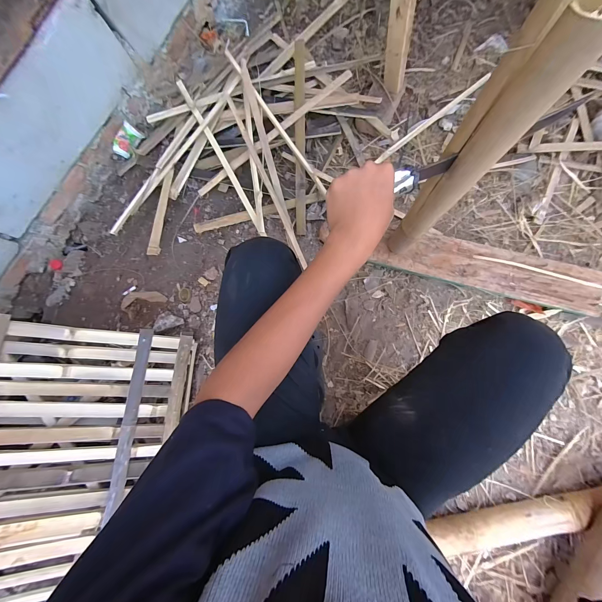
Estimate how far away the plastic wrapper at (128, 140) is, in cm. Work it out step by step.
Edges: (135, 128), (117, 156)
Physical span ≈ 10.4 cm
Span in pixels = √((135 − 117)² + (156 − 128)²) = 33 px
Focal length ≈ 260 px
Depth = focal length × physical span ÷ span in pixels = 260 × 10.4 ÷ 33 = 81.9 cm
